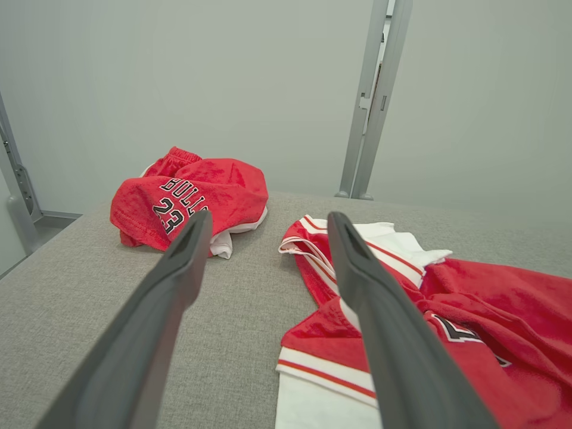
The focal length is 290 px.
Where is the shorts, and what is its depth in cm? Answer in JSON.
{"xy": [195, 190], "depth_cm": 32.6}
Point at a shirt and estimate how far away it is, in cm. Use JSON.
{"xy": [505, 298], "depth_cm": 24.3}
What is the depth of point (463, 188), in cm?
76.3
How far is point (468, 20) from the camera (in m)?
0.596
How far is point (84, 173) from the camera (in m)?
0.883
